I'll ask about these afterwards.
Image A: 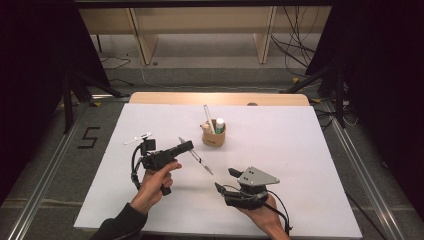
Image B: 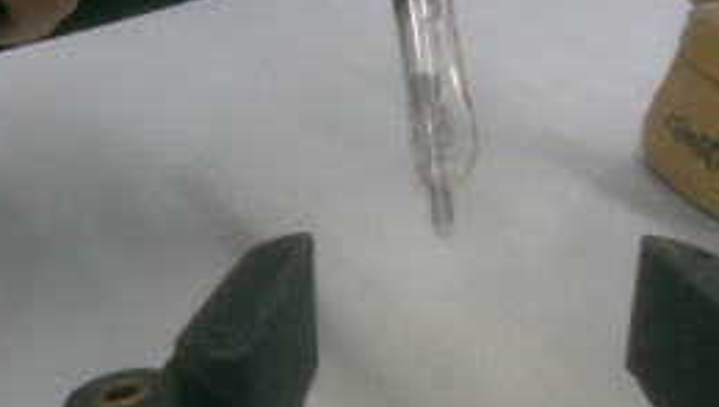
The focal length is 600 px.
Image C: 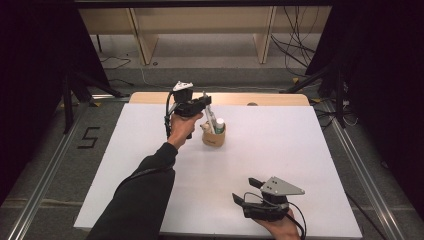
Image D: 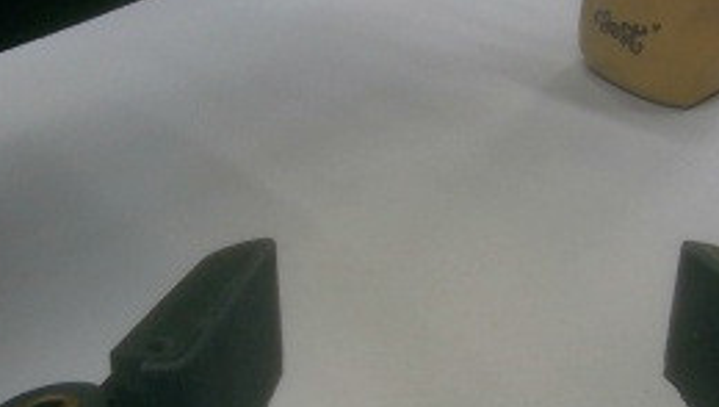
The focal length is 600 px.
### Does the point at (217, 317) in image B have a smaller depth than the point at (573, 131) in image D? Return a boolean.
True

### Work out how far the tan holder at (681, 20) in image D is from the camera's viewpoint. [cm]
24.0 cm

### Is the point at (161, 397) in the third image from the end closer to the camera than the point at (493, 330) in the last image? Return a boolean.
True

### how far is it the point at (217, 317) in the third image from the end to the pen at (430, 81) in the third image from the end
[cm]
8.8 cm

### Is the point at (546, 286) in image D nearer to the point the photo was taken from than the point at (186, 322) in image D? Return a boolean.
False

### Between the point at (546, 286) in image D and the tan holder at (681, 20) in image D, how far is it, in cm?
13.0 cm

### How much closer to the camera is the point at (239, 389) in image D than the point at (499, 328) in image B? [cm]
12.9 cm

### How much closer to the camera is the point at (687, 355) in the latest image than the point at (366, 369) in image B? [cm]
11.4 cm

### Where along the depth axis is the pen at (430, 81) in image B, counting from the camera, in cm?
14.5 cm

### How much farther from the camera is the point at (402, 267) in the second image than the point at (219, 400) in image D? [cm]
16.5 cm

